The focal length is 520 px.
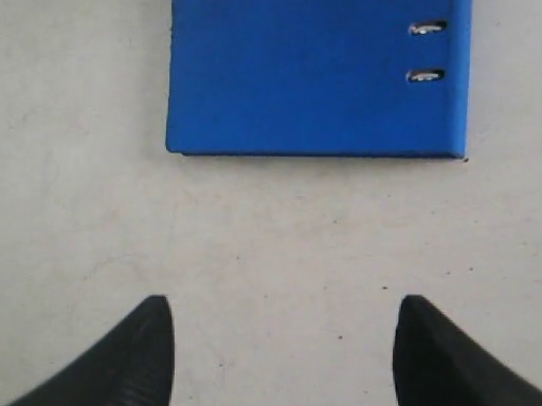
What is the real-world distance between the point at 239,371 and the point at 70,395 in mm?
200

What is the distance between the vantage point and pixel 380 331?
0.236 m

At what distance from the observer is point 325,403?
24.6 cm

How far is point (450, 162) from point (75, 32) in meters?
0.254

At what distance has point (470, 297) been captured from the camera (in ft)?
0.713

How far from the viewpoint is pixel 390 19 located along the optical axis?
217 millimetres

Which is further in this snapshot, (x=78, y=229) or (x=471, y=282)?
(x=78, y=229)

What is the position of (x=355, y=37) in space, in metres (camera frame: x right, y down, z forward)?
(0.036, -0.072, 0.225)

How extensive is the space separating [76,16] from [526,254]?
30.1 cm

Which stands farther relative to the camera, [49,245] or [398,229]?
[49,245]

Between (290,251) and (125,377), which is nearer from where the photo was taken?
(125,377)

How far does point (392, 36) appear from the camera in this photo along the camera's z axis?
21.6 cm

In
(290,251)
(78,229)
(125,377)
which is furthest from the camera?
(78,229)

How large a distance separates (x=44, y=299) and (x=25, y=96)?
0.453 ft

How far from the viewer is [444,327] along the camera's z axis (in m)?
0.099

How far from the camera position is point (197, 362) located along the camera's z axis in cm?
28.3

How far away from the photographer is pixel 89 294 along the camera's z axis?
0.324m

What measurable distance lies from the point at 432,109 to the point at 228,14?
11.5 centimetres

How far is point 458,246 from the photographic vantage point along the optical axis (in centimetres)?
22.1

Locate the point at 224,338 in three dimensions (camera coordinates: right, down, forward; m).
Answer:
(-0.024, 0.071, 0.276)

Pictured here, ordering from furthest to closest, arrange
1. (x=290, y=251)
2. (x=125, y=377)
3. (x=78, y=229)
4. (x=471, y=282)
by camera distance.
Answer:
(x=78, y=229), (x=290, y=251), (x=471, y=282), (x=125, y=377)

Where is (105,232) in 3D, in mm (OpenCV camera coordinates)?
(-100, 18, 321)

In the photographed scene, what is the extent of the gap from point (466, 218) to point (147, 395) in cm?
16.1
